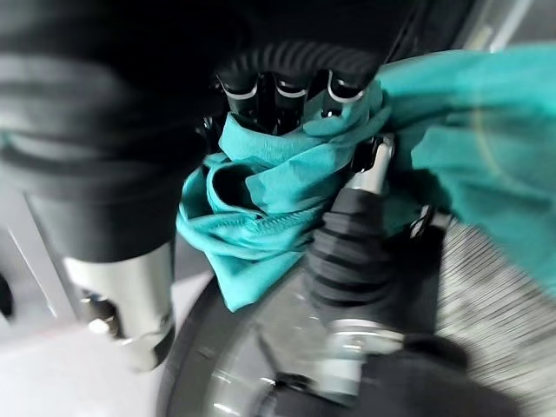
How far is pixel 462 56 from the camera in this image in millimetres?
164

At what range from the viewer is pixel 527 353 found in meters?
0.521

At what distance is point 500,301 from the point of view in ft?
1.784

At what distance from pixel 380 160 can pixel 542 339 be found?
620 mm

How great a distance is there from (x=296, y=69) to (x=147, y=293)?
0.078m

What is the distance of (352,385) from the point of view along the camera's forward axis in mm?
110

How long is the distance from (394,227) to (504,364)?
612mm

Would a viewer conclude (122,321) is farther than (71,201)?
Yes

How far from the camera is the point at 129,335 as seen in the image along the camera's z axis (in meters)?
0.092

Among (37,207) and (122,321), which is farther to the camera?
(122,321)

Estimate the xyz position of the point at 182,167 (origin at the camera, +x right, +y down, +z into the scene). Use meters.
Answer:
(-0.021, -0.013, 0.068)

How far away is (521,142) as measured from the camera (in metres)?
0.159

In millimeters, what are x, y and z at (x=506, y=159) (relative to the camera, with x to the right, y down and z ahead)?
(142, -36, 161)

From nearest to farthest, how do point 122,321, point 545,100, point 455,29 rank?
point 122,321
point 545,100
point 455,29

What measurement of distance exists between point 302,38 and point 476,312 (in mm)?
723

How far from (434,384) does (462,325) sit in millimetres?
686

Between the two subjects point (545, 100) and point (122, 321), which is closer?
point (122, 321)

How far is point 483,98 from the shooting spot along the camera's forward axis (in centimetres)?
16.4

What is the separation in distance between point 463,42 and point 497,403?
0.338m

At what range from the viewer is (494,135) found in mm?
163

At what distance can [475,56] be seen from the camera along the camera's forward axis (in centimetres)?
16.2

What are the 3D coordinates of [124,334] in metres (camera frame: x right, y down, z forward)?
(-0.046, 0.037, 0.091)

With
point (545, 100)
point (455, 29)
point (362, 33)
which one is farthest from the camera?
point (455, 29)
